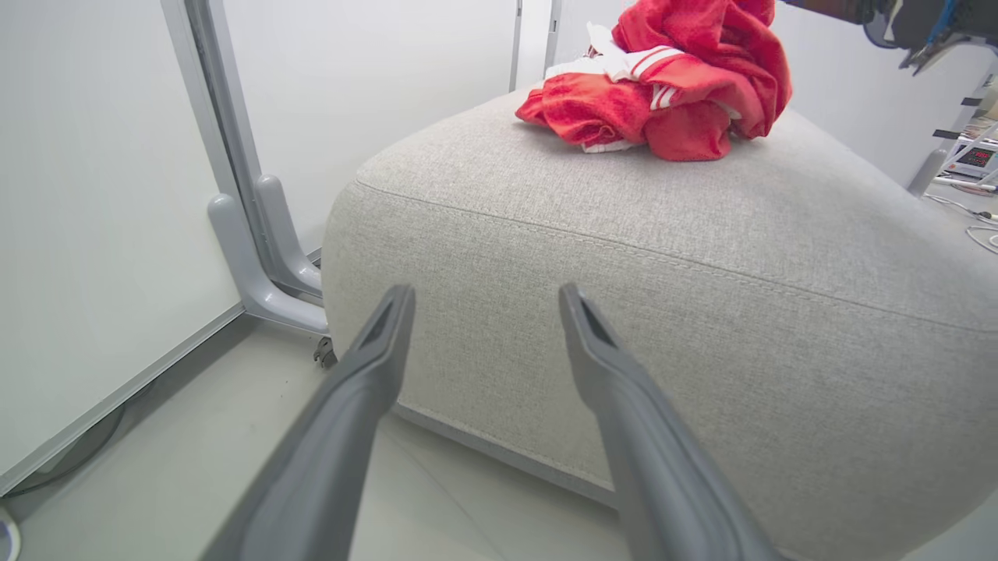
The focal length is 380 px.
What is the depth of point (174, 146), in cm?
42.7
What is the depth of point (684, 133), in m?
0.301
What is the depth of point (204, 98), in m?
0.447
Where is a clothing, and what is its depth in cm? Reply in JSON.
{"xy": [670, 86], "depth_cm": 27.5}
